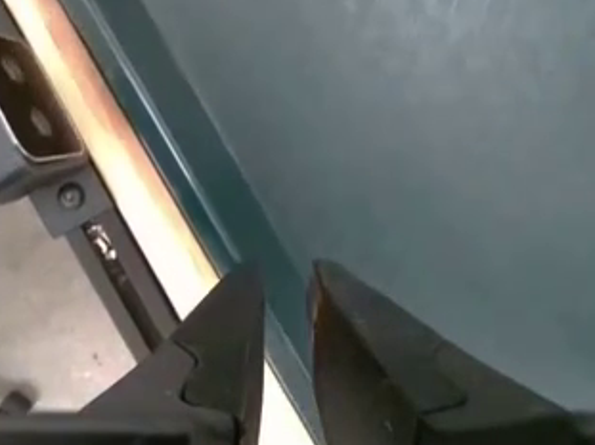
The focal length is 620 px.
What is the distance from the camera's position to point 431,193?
21.3cm

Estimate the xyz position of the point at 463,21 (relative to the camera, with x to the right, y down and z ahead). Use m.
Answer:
(0.053, -0.065, 0.203)

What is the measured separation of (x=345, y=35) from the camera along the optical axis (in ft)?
0.657

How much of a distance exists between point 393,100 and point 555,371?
0.108m

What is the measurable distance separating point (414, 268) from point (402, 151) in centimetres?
4.0

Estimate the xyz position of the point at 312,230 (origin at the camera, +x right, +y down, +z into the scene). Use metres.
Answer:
(0.004, 0.002, 0.212)

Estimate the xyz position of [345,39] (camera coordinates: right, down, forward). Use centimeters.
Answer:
(1.5, -6.0, 20.1)

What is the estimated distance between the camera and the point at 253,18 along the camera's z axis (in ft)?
0.642

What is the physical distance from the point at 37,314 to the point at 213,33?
0.843 metres

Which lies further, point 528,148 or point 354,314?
point 528,148

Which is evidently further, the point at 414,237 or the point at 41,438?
the point at 414,237

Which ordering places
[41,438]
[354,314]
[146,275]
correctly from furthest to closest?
[146,275] > [354,314] > [41,438]

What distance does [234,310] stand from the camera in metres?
0.082

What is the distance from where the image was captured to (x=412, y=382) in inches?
2.65

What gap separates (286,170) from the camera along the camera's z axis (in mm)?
208

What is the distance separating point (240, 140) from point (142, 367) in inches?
5.77

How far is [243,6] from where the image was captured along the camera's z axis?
0.194m

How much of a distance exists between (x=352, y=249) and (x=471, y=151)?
0.167 feet

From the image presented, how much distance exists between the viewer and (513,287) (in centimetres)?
22.0

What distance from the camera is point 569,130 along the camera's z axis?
0.214 m

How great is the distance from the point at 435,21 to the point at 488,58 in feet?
0.070

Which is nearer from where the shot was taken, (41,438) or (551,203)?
(41,438)

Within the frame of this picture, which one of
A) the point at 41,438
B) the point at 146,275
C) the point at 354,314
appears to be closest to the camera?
the point at 41,438
